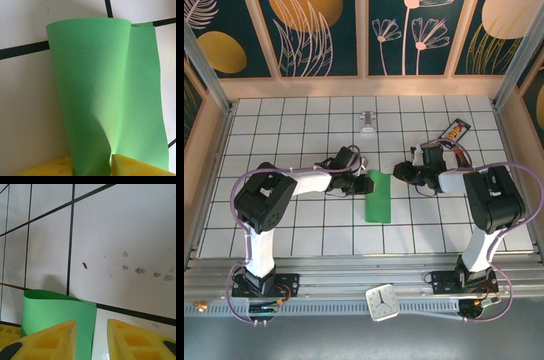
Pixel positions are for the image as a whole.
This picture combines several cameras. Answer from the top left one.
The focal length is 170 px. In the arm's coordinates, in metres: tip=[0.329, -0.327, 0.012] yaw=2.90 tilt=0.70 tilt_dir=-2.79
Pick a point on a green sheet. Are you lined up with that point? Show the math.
Green sheet: pixel (100, 84)
Going straight down, the gripper lands at: (93, 161)
Gap right in the picture ≈ -0.006 m (measured in the arm's xy plane; from this camera angle, the point appears right of the landing spot)
Gap up in the picture ≈ 0.044 m
Picture right, in the arm's axes = (cos(yaw), sin(yaw)) = (cos(2.90), sin(2.90)) = (-0.971, 0.239)
Picture up, in the arm's axes = (-sin(yaw), cos(yaw)) = (-0.239, -0.971)
Move = gap right × picture right + gap up × picture up = -0.006 × (-0.971, 0.239) + 0.044 × (-0.239, -0.971) = (-0.005, -0.044) m
Target = tip + move = (0.329, -0.327) + (-0.005, -0.044) = (0.324, -0.371) m
Distance to move = √((-0.005)² + (-0.044)²) = 0.044 m
Lined up (within 0.02 m)? 0.044 ≥ 0.02, so no
